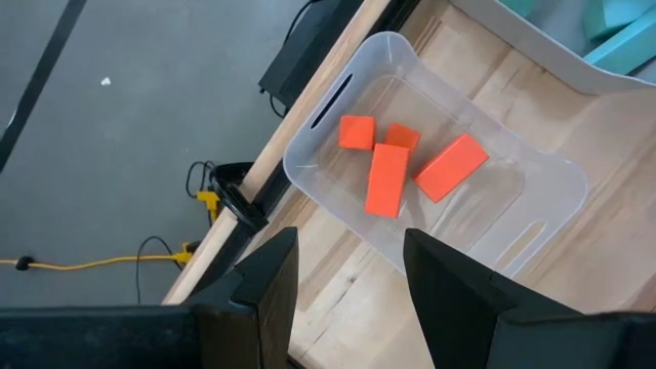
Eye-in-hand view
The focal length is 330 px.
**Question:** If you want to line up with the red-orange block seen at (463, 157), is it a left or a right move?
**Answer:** right

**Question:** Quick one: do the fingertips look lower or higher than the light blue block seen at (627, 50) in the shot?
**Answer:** lower

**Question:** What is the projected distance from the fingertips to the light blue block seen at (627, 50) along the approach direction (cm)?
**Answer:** roughly 17.8 centimetres

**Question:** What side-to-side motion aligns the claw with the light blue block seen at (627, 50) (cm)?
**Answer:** right: 21.8 centimetres

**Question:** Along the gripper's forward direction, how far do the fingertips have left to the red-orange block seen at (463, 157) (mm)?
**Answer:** roughly 180 millimetres

